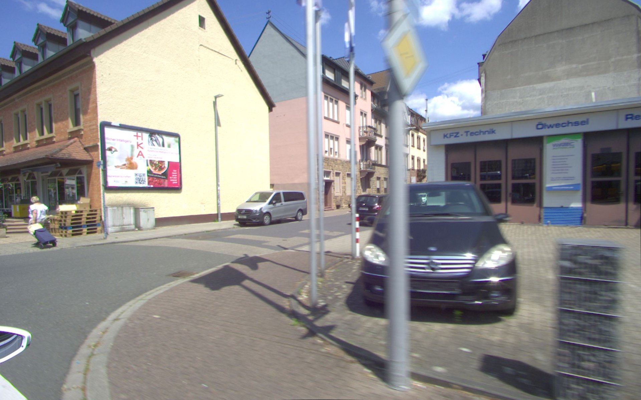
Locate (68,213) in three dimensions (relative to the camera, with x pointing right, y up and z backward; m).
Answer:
(-10.09, -0.30, -13.09)

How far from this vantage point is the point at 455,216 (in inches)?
162

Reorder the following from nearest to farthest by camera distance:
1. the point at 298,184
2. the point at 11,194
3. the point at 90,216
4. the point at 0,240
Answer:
the point at 0,240 < the point at 90,216 < the point at 11,194 < the point at 298,184

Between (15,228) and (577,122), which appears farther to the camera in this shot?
(15,228)

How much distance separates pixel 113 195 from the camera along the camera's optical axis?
14.5 m

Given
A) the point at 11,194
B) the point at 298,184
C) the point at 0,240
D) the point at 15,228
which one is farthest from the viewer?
the point at 298,184

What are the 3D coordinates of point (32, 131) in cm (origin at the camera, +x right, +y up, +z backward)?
(-1590, 395, -1811)

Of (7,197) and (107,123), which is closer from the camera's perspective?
(107,123)

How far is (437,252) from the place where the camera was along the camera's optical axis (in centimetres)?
359

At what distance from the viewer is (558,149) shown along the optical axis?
460 inches

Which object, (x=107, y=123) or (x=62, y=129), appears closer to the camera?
(x=107, y=123)

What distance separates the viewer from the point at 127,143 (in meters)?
14.9

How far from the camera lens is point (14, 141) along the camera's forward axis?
19725 mm

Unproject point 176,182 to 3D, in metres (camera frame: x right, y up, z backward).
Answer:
(-7.53, 1.17, -17.05)

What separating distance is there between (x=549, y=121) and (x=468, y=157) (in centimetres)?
288

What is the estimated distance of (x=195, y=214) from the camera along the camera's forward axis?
18.1m

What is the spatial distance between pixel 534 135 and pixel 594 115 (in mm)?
1745

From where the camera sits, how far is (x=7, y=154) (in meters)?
20.5

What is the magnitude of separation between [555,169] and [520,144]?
1.47m

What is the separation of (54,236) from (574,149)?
18.2m

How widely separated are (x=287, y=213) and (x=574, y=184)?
44.1 ft

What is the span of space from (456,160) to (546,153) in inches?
121

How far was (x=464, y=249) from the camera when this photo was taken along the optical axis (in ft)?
11.3
